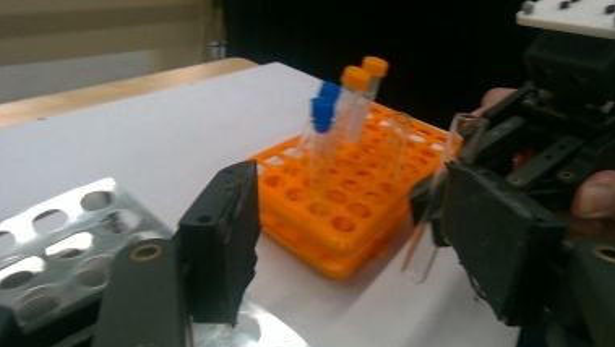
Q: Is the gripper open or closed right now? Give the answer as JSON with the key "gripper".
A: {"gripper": "open"}
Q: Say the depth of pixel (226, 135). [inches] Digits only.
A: 16.7
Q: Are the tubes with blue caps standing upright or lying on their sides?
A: Standing upright
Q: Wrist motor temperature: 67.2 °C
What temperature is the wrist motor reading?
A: 67.2 °C
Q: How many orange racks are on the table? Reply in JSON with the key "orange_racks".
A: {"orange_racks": 1}
